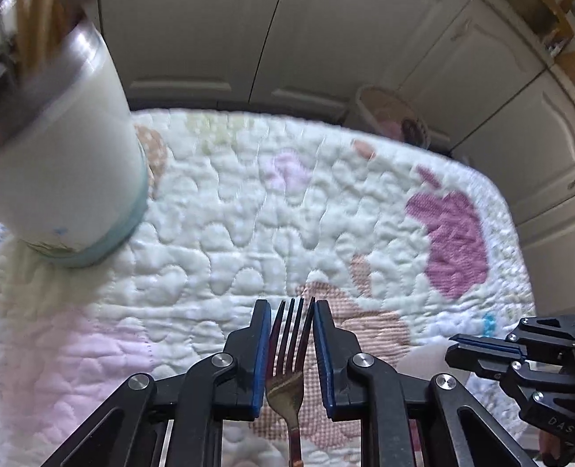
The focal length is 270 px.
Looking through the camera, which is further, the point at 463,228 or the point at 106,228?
the point at 463,228

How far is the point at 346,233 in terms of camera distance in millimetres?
205

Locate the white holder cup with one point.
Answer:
(54,154)

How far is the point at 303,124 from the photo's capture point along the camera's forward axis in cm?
22.9

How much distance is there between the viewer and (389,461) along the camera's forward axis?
0.041 m

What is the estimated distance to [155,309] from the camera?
0.148 meters

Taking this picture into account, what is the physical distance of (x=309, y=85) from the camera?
0.772 meters

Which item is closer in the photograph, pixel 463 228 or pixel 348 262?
pixel 348 262

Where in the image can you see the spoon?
[427,360]

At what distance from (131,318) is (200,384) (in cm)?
10.1

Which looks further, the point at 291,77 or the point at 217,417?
the point at 291,77

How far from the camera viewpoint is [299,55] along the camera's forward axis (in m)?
0.658

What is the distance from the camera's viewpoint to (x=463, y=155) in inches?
39.56

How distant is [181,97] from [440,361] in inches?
36.26

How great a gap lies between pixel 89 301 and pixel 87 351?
3.2cm

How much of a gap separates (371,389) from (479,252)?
0.870 feet

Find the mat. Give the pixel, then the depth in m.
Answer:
(294,221), 0.194 m

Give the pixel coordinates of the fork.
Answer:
(289,369)

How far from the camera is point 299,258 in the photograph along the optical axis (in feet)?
0.608

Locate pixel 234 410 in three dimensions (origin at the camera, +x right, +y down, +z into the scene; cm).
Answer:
(-1.5, 5.0, 6.5)

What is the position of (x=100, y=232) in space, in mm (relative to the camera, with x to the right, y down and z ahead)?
(-105, -2, 129)
